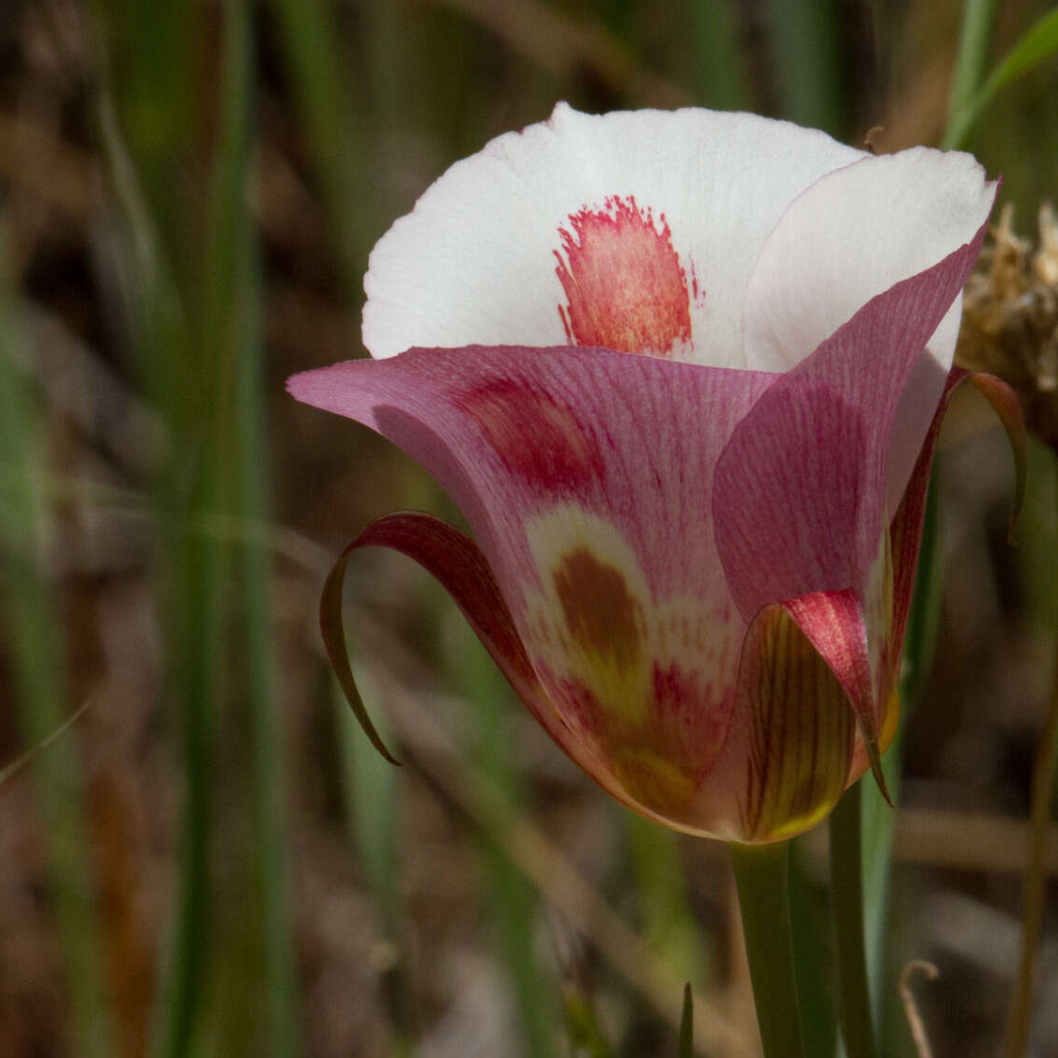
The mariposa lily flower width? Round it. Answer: About 0.04 m.
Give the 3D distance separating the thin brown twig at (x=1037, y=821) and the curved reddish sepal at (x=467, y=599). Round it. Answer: Roughly 0.05 m.
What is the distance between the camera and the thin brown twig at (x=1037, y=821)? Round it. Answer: About 0.19 m.
